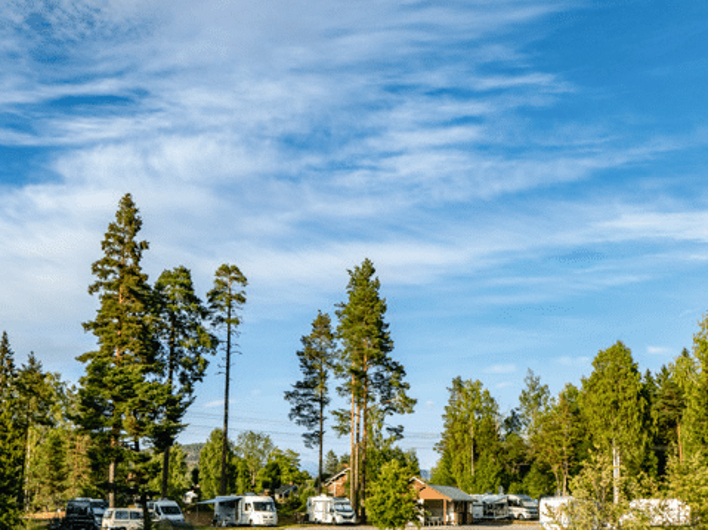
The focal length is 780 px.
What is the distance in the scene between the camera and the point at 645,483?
23.5m

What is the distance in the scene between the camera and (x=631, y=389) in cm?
5565

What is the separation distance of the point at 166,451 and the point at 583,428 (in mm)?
36460

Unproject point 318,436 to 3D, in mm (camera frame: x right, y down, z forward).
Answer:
(-2875, 13909, 62962)

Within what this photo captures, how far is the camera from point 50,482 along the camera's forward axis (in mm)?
57555

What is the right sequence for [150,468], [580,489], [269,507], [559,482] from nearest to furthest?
[580,489] → [150,468] → [269,507] → [559,482]

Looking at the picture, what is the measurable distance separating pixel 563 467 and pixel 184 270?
1500 inches

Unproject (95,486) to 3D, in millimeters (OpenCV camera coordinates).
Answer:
(-14023, 12031, 42097)

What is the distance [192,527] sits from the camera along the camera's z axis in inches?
1672

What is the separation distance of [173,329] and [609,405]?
3114cm

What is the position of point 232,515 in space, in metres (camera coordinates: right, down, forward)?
(-8.39, 17.42, 53.70)

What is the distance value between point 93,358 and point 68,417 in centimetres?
361

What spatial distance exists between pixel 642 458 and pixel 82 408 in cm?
3689

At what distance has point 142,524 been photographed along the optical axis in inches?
1613

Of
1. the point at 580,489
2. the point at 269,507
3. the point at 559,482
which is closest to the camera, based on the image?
the point at 580,489

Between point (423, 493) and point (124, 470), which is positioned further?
point (423, 493)

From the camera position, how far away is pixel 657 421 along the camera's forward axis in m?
58.2

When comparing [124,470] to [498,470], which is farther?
[498,470]

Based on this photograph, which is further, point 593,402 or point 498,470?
point 498,470

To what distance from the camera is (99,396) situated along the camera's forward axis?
1636 inches

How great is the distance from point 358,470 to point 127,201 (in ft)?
86.8

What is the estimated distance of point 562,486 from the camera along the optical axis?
7096 cm

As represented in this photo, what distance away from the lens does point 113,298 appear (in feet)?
147
